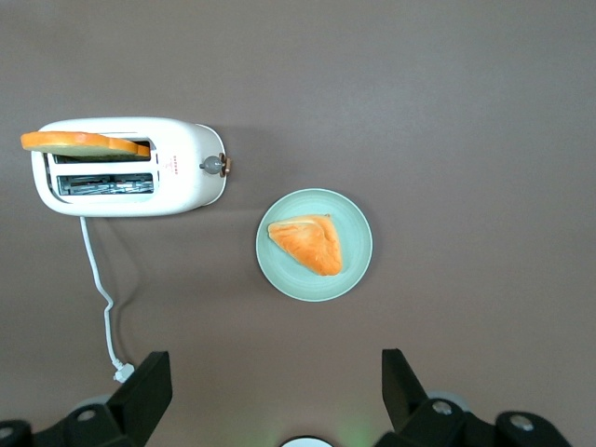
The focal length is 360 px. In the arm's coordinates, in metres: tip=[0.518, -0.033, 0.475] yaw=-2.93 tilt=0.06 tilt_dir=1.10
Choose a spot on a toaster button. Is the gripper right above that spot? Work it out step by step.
Toaster button: pixel (213, 165)
Going straight down, the gripper lands at: (307, 208)
Offset right in the image ~ -0.118 m
Offset up in the image ~ 0.078 m
Image right, in the arm's axes = (cos(yaw), sin(yaw)) = (cos(-2.93), sin(-2.93)) = (-0.978, -0.210)
Image up, in the arm's axes = (-sin(yaw), cos(yaw)) = (0.210, -0.978)
Move = offset right * image right + offset up * image up = -0.118 * (-0.978, -0.210) + 0.078 * (0.210, -0.978) = (0.132, -0.052) m
Goal = tip + move = (0.518, -0.033) + (0.132, -0.052) = (0.650, -0.085) m
Distance to move = sqrt(0.132**2 + (-0.052)**2) = 0.142 m
Lined up (within 0.02 m)? 0.142 >= 0.02, so no
